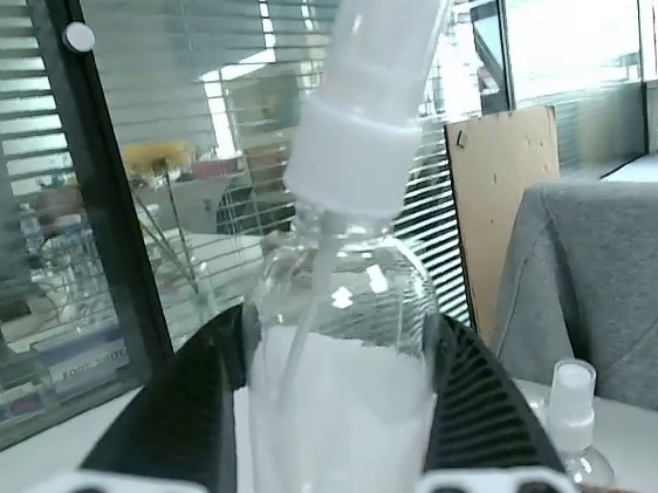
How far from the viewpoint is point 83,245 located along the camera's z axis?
81.0 centimetres

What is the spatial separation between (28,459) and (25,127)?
1.482ft

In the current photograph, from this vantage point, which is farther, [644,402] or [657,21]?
[657,21]

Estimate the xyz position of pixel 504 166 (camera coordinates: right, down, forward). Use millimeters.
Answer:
(446, -203, 1335)

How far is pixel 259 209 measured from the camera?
102.4cm

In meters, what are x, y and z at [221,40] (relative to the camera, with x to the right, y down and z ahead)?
(-0.197, -0.380, 0.996)

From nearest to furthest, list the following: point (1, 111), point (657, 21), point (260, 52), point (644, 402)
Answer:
point (644, 402) < point (1, 111) < point (260, 52) < point (657, 21)

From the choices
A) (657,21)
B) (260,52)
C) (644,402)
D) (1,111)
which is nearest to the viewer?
(644,402)

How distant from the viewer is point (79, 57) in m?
0.81

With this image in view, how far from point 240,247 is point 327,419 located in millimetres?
892

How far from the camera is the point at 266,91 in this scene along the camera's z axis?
1.04 m

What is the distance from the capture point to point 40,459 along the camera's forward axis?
66.6 centimetres

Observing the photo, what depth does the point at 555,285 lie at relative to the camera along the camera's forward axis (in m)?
0.56

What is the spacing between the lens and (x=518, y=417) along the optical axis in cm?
9.3

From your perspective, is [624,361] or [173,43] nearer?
[624,361]

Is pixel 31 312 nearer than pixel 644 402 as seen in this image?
No

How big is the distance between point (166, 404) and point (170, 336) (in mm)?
841

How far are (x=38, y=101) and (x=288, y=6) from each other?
52.9 centimetres

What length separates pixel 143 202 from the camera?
88.9 centimetres

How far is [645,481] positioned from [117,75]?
89.4cm

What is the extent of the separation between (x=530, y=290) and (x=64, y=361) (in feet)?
2.14

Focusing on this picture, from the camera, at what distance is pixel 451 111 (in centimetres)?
150.8

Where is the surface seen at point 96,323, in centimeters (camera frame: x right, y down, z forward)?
(-35.0, 11.7, 81.0)
